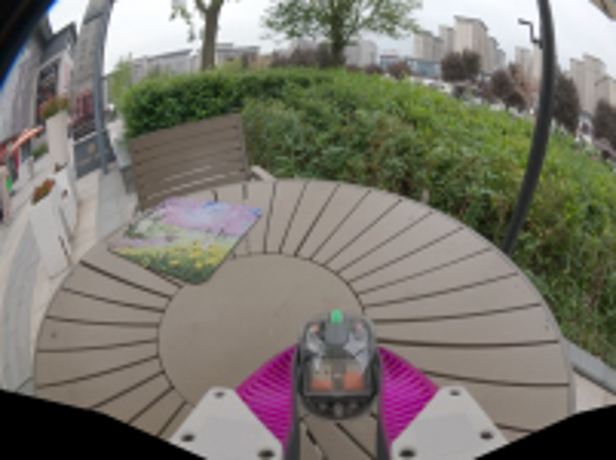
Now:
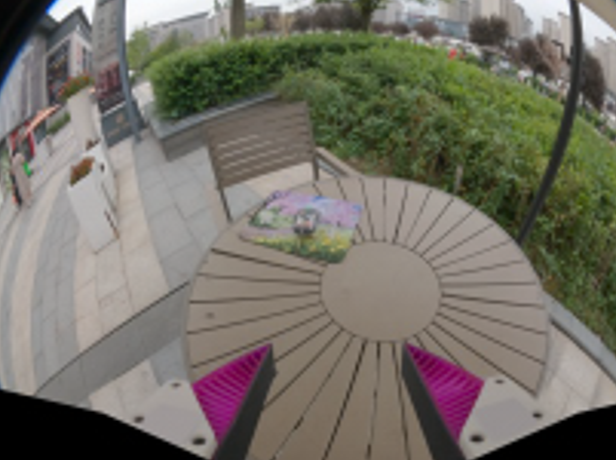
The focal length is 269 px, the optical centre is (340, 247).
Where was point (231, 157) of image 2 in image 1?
[153, 175]
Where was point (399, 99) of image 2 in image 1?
[359, 124]
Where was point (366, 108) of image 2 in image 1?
[326, 138]
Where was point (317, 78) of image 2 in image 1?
[275, 107]
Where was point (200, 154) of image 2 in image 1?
hidden
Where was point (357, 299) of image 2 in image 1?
[208, 340]
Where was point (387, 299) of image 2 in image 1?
[258, 343]
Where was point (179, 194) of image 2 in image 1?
hidden
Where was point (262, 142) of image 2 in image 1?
[188, 158]
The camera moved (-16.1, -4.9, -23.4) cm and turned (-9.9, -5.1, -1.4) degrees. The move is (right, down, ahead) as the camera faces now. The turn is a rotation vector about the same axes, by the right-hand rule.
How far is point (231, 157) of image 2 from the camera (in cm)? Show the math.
In image 1: (153, 175)
Lens distortion: too large to triangulate
Depth by eye ≈ 106.3 cm
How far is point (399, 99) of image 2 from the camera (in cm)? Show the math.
In image 1: (359, 124)
Lens distortion: too large to triangulate
Depth by eye ≈ 206.5 cm
